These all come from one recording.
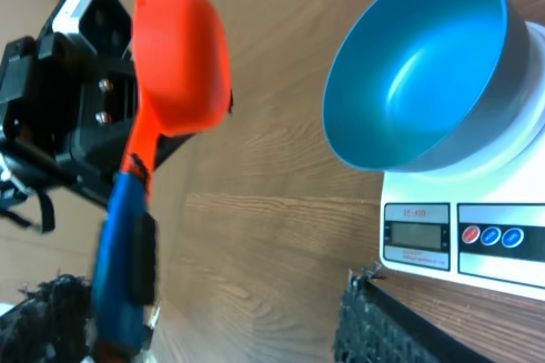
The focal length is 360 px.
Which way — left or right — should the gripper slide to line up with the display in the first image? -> right
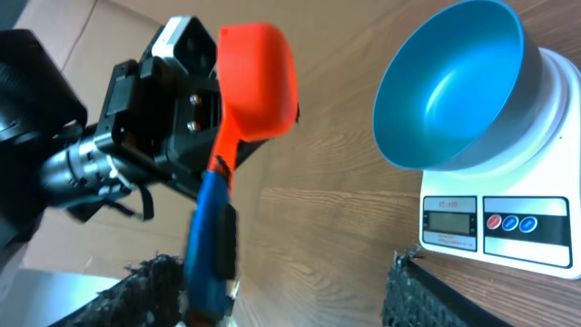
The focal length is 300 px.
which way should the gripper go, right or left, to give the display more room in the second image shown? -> left
